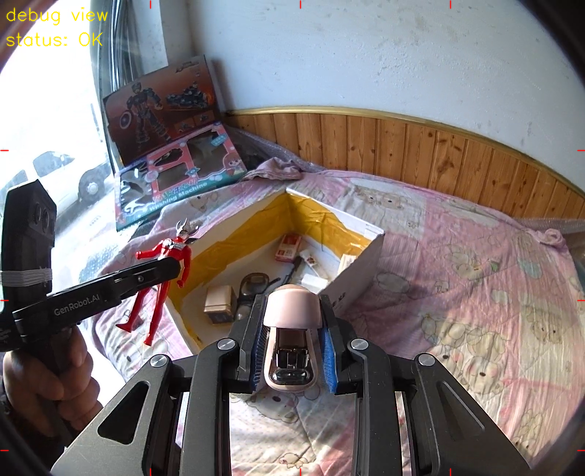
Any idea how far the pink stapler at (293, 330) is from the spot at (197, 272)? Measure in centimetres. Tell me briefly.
About 33.7 centimeters apart.

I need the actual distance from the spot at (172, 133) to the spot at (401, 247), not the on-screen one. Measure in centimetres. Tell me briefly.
I'd say 87.2 centimeters.

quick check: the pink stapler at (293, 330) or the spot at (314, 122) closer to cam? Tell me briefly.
The pink stapler at (293, 330) is nearer.

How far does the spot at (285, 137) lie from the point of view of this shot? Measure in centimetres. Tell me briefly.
Estimated at 76.0 centimeters.

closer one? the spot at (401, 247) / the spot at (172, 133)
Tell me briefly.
The spot at (401, 247) is in front.

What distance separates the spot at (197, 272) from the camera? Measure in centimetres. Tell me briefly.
It's 38.7 centimeters away.

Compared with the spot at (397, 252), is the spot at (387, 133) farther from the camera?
Yes.

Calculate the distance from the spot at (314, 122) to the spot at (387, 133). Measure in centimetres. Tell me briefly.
My estimate is 24.1 centimeters.

